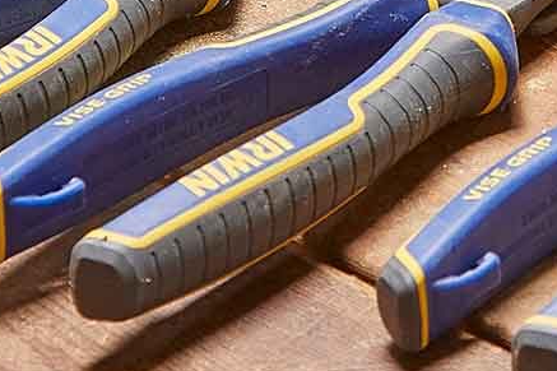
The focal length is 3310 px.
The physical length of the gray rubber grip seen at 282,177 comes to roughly 10 cm.
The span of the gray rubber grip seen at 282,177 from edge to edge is 2 cm.
